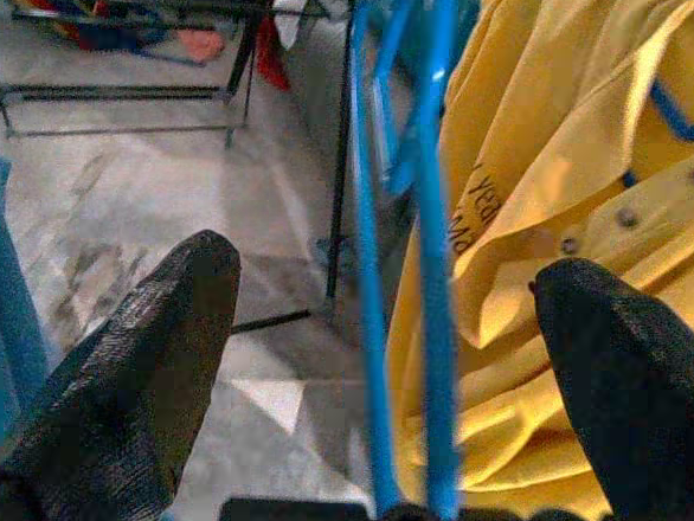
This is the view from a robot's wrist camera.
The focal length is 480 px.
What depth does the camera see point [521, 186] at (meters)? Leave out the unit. 0.322
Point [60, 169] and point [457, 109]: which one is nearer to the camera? point [457, 109]
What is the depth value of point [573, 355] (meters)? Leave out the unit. 0.089
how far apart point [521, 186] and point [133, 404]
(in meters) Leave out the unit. 0.306
